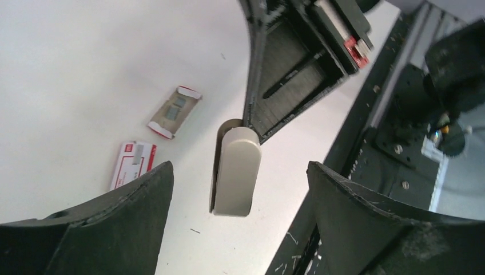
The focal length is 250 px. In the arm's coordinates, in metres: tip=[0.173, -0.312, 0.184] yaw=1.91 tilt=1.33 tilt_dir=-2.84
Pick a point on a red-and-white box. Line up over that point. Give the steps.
Red-and-white box: pixel (136, 152)
Going straight down, the gripper lands at: (241, 168)
Offset right in the picture ≈ -0.105 m
Offset up in the picture ≈ 0.067 m
Picture right, in the arm's axes = (cos(yaw), sin(yaw)) = (cos(1.91), sin(1.91)) = (-0.333, 0.943)
Picture up, in the arm's axes = (-sin(yaw), cos(yaw)) = (-0.943, -0.333)
Move = offset right × picture right + offset up × picture up = -0.105 × (-0.333, 0.943) + 0.067 × (-0.943, -0.333) = (-0.028, -0.121) m
Goal = tip + move = (0.173, -0.312) + (-0.028, -0.121) = (0.145, -0.433) m
Length of the move = √((-0.028)² + (-0.121)²) = 0.124 m
Lined up before the move (within 0.02 m)? 0.124 ≥ 0.02, so no
